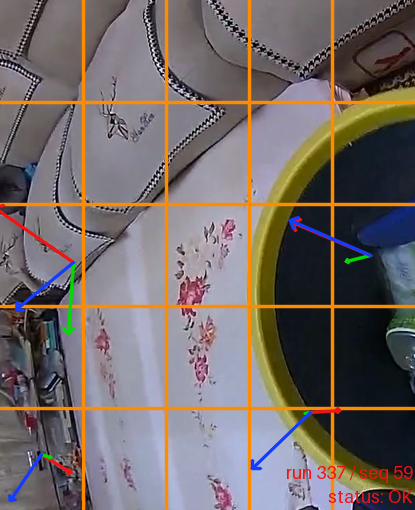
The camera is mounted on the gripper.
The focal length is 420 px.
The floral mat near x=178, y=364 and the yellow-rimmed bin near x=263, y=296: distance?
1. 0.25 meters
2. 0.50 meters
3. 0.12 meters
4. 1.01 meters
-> 4
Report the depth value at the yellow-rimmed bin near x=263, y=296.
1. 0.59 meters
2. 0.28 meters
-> 2
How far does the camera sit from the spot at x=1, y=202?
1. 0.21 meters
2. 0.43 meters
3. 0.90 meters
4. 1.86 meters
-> 4
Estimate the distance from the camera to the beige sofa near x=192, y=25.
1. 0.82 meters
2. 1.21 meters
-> 1
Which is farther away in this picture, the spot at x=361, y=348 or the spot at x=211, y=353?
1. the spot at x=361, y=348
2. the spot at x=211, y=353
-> 2
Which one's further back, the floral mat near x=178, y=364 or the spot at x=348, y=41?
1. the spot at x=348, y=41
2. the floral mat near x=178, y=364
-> 2
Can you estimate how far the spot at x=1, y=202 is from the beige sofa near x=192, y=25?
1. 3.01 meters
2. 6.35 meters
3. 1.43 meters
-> 3
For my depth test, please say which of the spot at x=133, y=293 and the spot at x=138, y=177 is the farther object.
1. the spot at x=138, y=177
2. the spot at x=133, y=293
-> 2
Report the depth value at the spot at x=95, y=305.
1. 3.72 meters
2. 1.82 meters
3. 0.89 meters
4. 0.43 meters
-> 2
